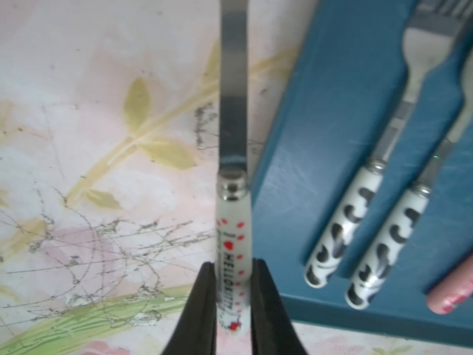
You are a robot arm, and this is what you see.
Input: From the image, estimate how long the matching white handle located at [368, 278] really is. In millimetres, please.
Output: roughly 84 millimetres
